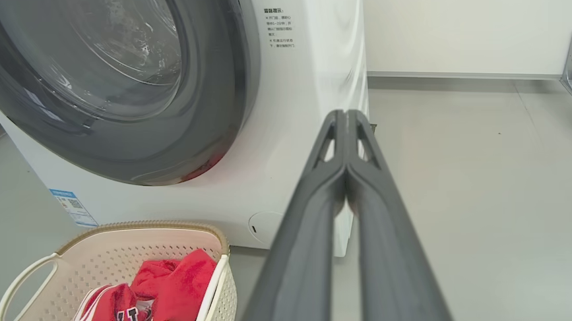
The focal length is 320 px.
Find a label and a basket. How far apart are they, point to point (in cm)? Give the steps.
Label: pixel (278, 20), depth ≈ 36.6 cm
Basket: pixel (99, 259), depth ≈ 55.9 cm
Offset across the image ≈ 50.2 cm
Depth offset = 55.9 - 36.6 = 19.3 cm
Distance = √(offset across the image² + depth offset²) = √(50.2² + 19.3²) = 53.8 cm
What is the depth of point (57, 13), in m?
0.439
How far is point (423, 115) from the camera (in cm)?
101.9
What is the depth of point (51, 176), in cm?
63.9
